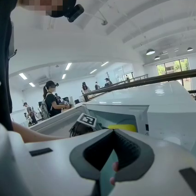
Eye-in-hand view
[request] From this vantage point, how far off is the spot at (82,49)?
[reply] Approximately 2.44 metres
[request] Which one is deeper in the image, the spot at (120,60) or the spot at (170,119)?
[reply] The spot at (120,60)
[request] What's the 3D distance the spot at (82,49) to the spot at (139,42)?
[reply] Approximately 4.10 metres
